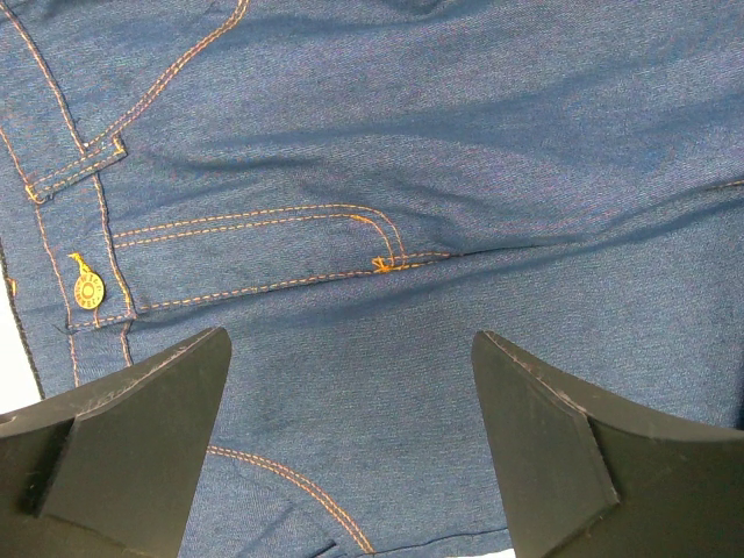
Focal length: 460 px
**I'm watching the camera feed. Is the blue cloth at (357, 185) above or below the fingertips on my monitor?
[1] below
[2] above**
2

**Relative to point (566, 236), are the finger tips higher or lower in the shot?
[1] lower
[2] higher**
1

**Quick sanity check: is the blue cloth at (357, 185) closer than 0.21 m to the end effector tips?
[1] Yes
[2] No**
1

